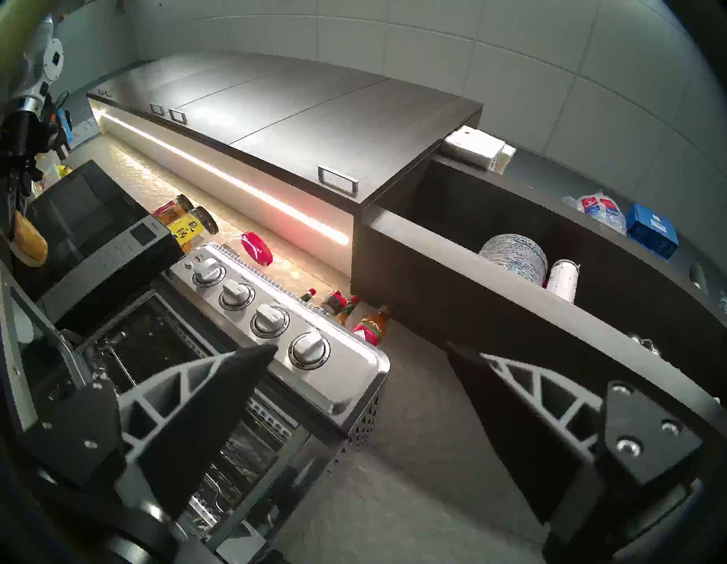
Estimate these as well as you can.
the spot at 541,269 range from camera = 64.4 cm
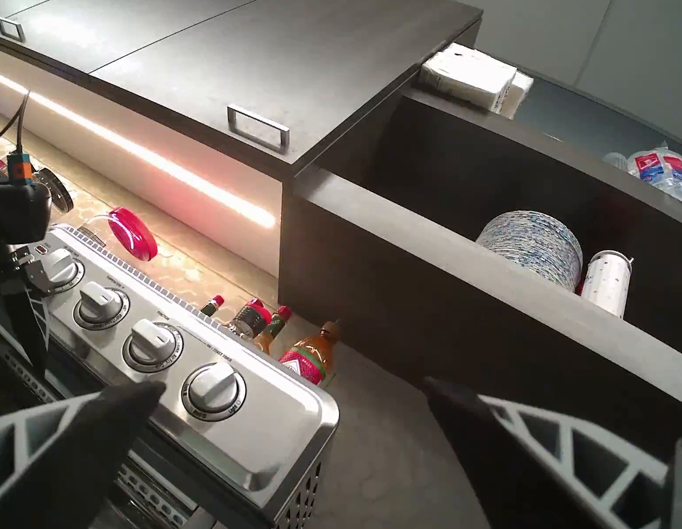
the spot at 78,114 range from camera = 88.3 cm
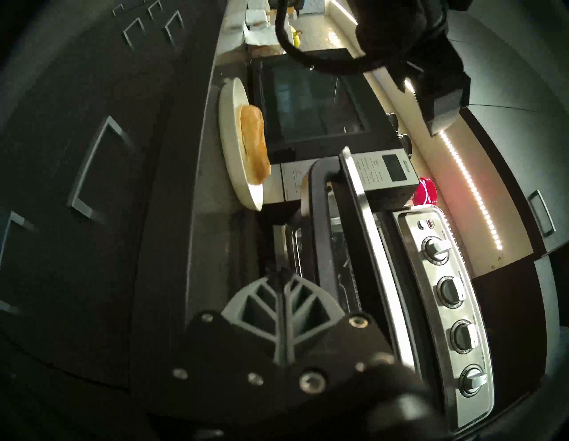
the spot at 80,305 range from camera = 12.1 cm
